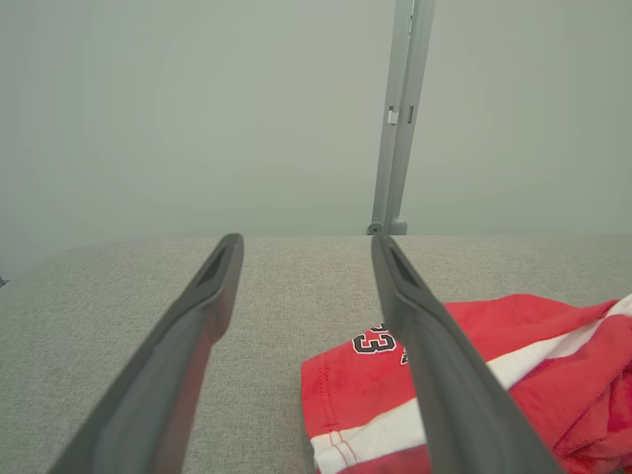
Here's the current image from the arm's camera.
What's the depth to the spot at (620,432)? approx. 18.3 centimeters
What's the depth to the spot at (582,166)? approx. 75.0 centimeters
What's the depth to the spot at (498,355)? approx. 20.8 centimeters
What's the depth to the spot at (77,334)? approx. 27.6 centimeters
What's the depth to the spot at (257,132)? approx. 65.0 centimeters
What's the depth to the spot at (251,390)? approx. 23.6 centimeters
